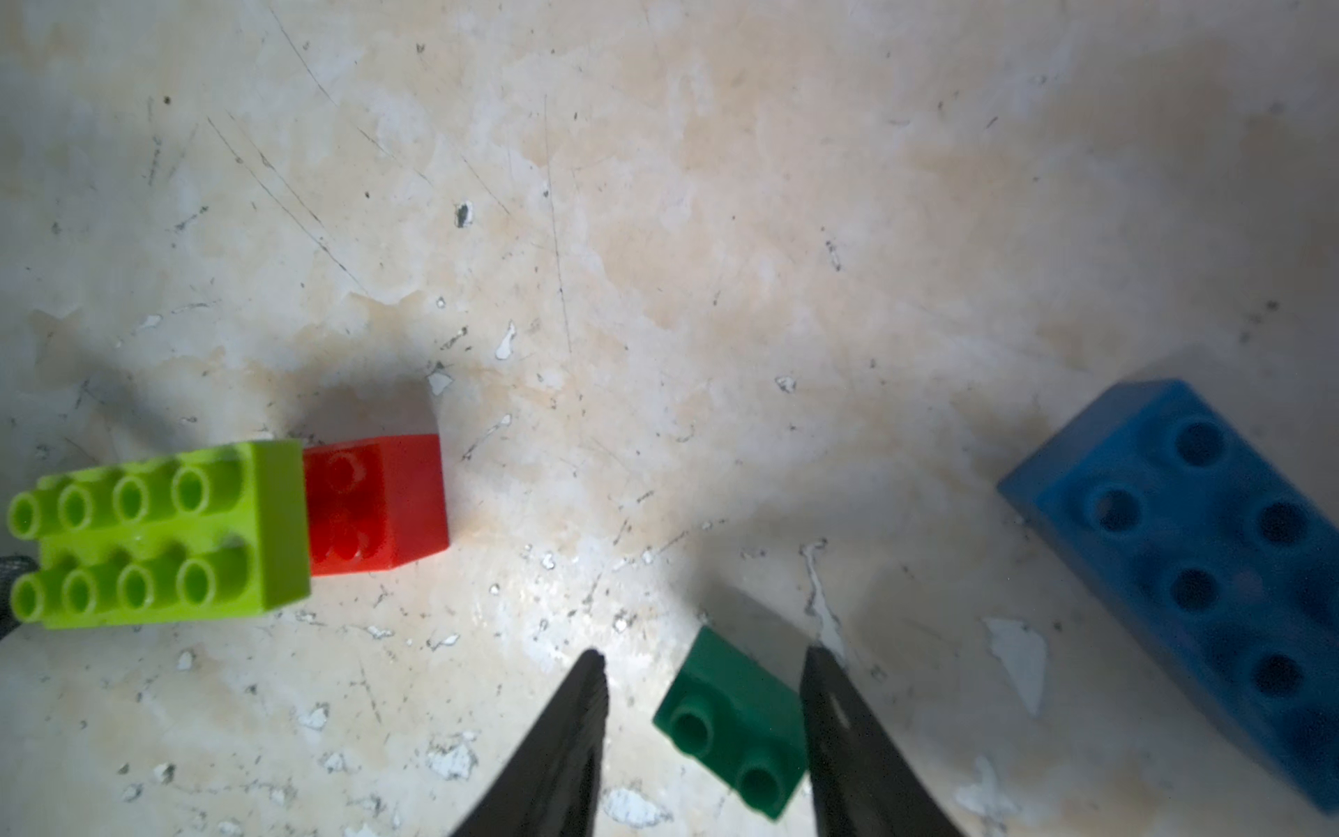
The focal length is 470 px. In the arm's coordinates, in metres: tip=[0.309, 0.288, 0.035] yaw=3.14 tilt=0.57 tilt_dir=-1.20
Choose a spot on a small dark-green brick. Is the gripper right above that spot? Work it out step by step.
Small dark-green brick: pixel (731, 733)
Going straight down, the gripper lands at: (699, 661)
Offset right in the image ~ 0.008 m
Offset up in the image ~ -0.011 m
Image right, in the arm's axes = (cos(yaw), sin(yaw)) = (cos(3.14), sin(3.14)) = (-1.000, 0.002)
Image up, in the arm's axes = (-sin(yaw), cos(yaw)) = (-0.002, -1.000)
Move = offset right * image right + offset up * image up = 0.008 * (-1.000, 0.002) + (-0.011) * (-0.002, -1.000) = (-0.008, 0.011) m
Goal = tip + move = (0.309, 0.288) + (-0.008, 0.011) = (0.301, 0.299) m
Length of the move = sqrt((-0.008)**2 + 0.011**2) = 0.014 m
Lined up (within 0.02 m)? 0.014 < 0.02, so yes
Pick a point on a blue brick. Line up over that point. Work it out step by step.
Blue brick: pixel (1195, 551)
Going straight down, the gripper lands at: (699, 661)
Offset right in the image ~ 0.088 m
Offset up in the image ~ 0.027 m
Image right, in the arm's axes = (cos(yaw), sin(yaw)) = (cos(3.14), sin(3.14)) = (-1.000, 0.002)
Image up, in the arm's axes = (-sin(yaw), cos(yaw)) = (-0.002, -1.000)
Move = offset right * image right + offset up * image up = 0.088 * (-1.000, 0.002) + 0.027 * (-0.002, -1.000) = (-0.088, -0.027) m
Goal = tip + move = (0.309, 0.288) + (-0.088, -0.027) = (0.221, 0.261) m
Length of the move = sqrt((-0.088)**2 + (-0.027)**2) = 0.092 m
Lined up already (within 0.02 m)? 0.092 >= 0.02, so no
